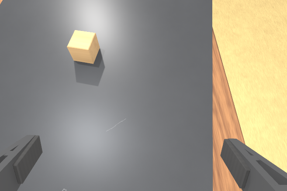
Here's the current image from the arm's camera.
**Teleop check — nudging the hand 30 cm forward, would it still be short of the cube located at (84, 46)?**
No

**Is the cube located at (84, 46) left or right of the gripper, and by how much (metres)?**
My estimate is 0.055 m to the left.

